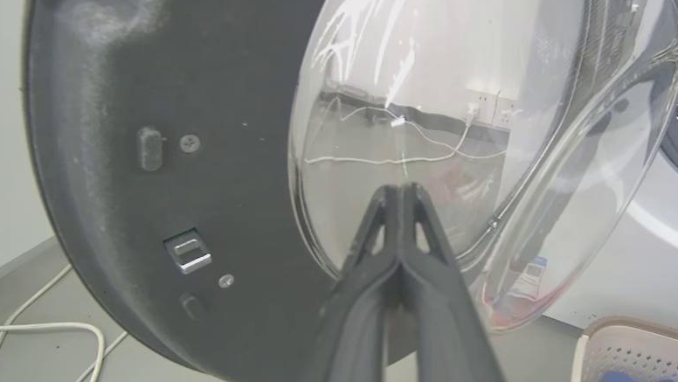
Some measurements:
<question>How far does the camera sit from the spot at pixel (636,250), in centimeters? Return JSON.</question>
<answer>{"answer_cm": 52.9}</answer>
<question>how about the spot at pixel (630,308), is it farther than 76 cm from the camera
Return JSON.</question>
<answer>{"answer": false}</answer>
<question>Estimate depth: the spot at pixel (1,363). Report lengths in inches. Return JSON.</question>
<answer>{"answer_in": 29.5}</answer>
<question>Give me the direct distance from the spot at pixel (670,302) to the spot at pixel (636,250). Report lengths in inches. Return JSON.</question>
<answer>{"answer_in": 4.0}</answer>
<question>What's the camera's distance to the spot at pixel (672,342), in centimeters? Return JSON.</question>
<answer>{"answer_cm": 50.3}</answer>
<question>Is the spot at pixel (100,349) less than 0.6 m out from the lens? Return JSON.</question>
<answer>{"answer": false}</answer>
